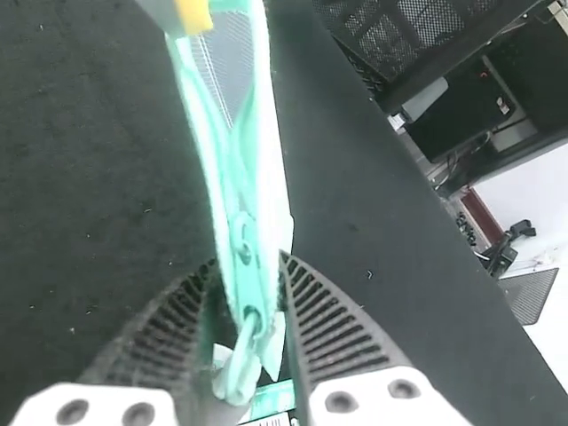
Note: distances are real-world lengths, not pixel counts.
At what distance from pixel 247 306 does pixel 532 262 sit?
1613 millimetres

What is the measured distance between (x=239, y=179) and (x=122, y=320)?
0.645 ft

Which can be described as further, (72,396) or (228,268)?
(228,268)

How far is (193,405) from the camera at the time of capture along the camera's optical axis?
0.085m

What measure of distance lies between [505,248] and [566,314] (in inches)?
17.86

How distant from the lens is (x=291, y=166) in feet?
1.304

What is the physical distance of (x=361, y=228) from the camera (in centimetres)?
41.4

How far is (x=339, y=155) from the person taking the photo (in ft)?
1.434

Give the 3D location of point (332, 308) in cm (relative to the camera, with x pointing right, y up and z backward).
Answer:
(1.3, -2.5, -10.2)

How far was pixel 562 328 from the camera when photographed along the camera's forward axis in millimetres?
1049

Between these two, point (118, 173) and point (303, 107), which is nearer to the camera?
point (118, 173)

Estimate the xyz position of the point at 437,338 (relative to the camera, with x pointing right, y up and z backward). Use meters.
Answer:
(0.159, -0.132, -0.408)

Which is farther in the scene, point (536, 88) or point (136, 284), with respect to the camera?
point (536, 88)

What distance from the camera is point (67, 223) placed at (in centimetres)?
27.7

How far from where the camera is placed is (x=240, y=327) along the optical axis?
0.370 ft

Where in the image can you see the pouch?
(235,106)

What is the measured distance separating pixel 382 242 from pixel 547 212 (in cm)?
149.7

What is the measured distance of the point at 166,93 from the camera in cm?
35.5
